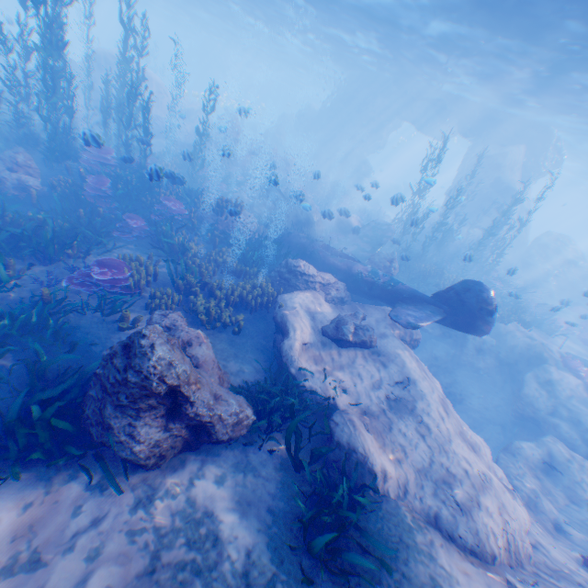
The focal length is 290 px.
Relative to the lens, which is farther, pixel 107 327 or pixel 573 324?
pixel 573 324

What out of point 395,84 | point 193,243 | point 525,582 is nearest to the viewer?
point 525,582

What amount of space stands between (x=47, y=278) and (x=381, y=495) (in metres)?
9.73

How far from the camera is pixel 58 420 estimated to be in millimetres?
4465

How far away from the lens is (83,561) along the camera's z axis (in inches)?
144

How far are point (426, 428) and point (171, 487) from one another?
5.75 meters

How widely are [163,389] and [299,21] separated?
3149 cm

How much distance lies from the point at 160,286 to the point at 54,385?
11.8 ft

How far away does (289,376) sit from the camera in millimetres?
7348

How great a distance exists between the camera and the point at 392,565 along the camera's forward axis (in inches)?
172

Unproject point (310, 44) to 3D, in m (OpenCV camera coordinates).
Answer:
(1.72, -25.25, 29.77)

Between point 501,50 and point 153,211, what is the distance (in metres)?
20.2

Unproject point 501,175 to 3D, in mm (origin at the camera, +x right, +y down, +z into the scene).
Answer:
(17408, -9997, 24703)

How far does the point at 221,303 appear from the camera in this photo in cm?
899

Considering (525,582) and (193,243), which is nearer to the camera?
(525,582)

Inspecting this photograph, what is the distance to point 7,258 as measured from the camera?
7.35 metres

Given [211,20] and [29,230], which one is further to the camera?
[211,20]

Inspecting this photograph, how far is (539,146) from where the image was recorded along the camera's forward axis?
85.6ft

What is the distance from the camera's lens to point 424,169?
20516 millimetres

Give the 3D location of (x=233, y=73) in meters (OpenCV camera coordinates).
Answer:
(-12.20, -44.79, 59.59)

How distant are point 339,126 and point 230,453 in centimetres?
3923

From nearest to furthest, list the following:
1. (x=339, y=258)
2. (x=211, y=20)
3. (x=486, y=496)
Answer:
(x=486, y=496), (x=339, y=258), (x=211, y=20)

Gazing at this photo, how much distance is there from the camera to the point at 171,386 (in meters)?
4.63
